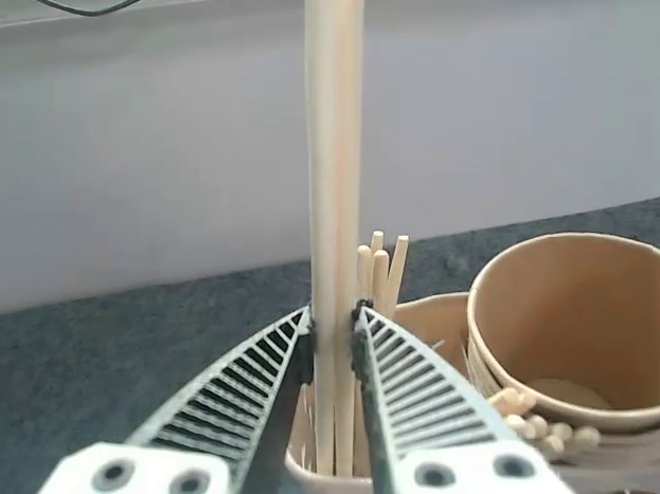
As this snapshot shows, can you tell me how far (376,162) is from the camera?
1.331 ft

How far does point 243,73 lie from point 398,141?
0.445ft

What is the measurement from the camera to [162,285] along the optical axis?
0.464m

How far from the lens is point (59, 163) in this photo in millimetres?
364

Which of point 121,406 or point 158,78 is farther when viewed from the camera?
point 121,406

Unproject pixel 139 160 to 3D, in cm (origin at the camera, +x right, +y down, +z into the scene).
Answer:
(-14.8, -6.7, 37.2)

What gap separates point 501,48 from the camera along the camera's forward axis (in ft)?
1.141

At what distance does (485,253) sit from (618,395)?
0.254 meters

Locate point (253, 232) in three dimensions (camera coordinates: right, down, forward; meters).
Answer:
(-0.070, -0.014, 0.438)

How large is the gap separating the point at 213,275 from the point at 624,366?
14.12 inches

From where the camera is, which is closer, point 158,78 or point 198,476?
point 198,476

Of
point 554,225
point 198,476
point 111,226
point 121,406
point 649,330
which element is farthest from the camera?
point 554,225

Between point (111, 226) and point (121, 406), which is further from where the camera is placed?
point (111, 226)

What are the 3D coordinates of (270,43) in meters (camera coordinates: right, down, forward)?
(-0.040, -0.138, 0.324)

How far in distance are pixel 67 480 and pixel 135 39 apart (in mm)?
306

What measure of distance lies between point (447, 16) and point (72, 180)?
11.98 inches

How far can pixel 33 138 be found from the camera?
13.65 inches

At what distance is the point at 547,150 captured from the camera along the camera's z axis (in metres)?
0.420

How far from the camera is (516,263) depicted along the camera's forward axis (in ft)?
0.593

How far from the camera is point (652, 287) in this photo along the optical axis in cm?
17.0

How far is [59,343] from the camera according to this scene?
1.392 feet

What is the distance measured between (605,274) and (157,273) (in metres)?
0.383

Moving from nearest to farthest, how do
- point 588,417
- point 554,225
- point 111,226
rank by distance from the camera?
point 588,417, point 111,226, point 554,225
